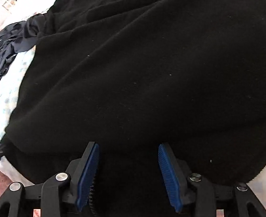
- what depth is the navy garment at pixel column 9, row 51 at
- 42.4 cm.
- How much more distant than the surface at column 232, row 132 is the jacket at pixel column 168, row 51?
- 2.5 cm.
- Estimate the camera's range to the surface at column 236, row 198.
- 5.6 cm.
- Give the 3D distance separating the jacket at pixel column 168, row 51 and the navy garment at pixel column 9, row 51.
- 57.2 cm.
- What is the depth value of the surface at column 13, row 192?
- 5.5 cm.
